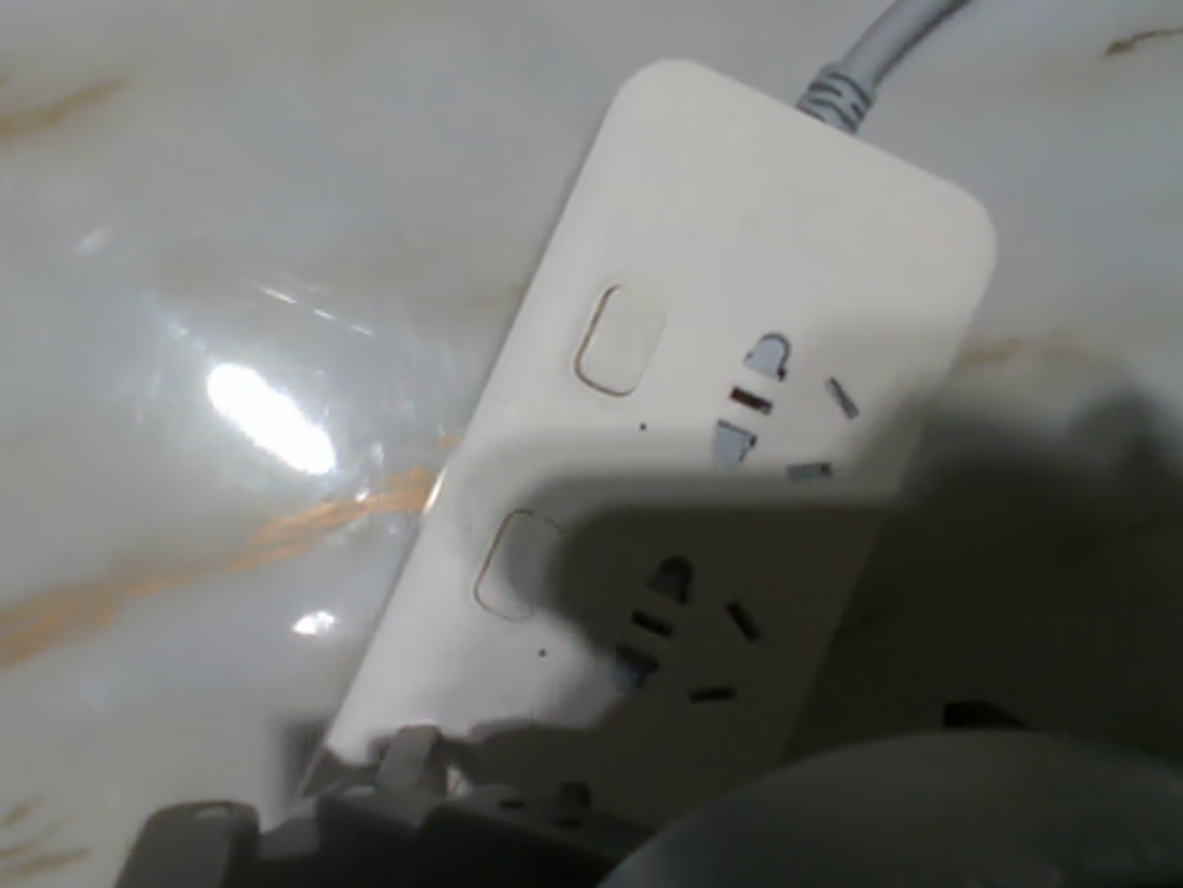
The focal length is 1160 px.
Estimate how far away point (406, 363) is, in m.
0.25
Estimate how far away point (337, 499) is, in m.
0.25
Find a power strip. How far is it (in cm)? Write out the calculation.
Position in the image: (765, 270)
Edges: (483, 397), (861, 565)
Size in the image = sqrt((861 - 483)^2 + (565 - 397)^2) = 414 px
Real size ≈ 8.2 cm
Distance from the camera = focal length * real size / size in the image = 1160 * 8.2 / 414 = 23.0 cm
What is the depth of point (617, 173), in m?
0.23
